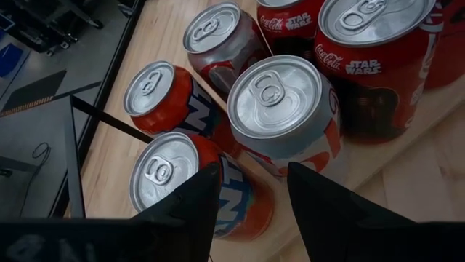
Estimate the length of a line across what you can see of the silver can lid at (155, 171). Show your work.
True size ≈ 5.3 cm
Edges: (129, 193), (192, 142)
Size in pixels = √((192 − 129)² + (193 − 142)²) = 81 px
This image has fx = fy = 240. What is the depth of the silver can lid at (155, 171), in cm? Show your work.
Distance from the camera = focal length × true size ÷ size in pixels = 240 × 5.3 ÷ 81 = 15.7 cm
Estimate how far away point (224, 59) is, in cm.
17.7
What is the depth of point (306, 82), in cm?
12.1
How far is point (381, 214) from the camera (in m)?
0.06
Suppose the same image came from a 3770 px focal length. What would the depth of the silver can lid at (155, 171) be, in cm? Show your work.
Distance from the camera = focal length × true size ÷ size in pixels = 3770 × 5.3 ÷ 81 = 246.7 cm
